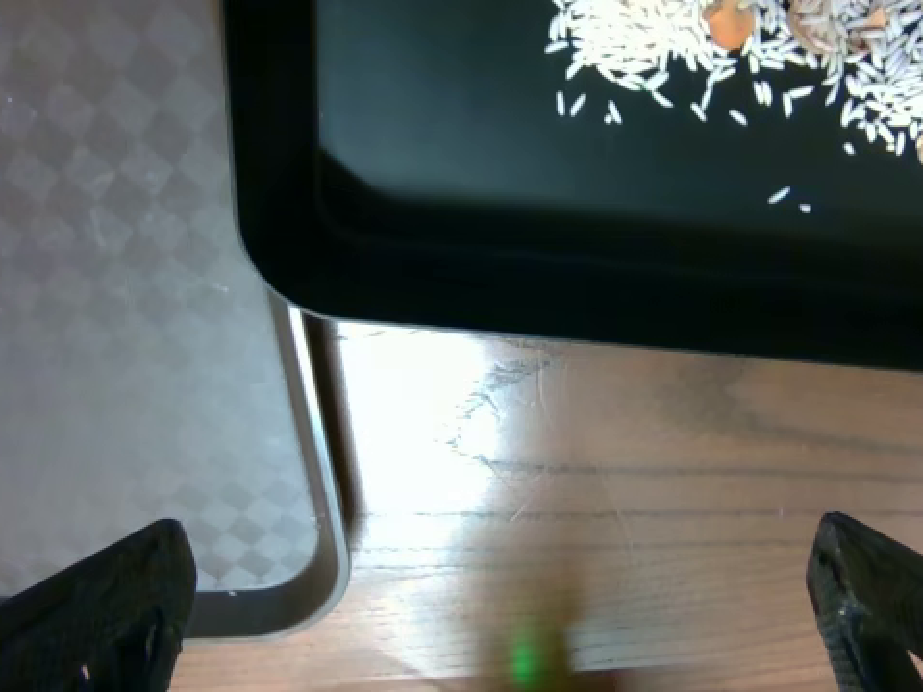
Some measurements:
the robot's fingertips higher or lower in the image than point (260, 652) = higher
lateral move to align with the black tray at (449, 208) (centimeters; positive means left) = 1.3
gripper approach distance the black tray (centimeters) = 11.9
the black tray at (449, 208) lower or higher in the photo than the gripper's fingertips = higher
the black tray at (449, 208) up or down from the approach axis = up
